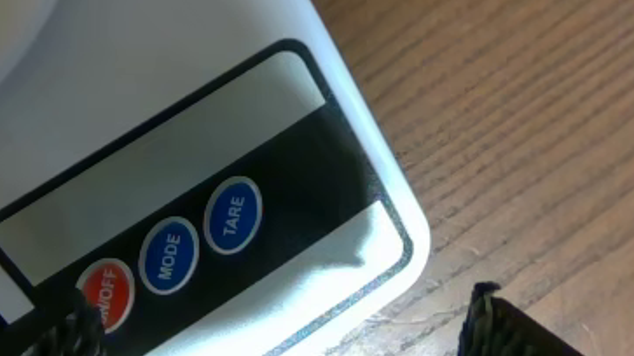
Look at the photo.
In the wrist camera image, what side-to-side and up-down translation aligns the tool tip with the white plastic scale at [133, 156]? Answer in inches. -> left 1 inch and up 1 inch
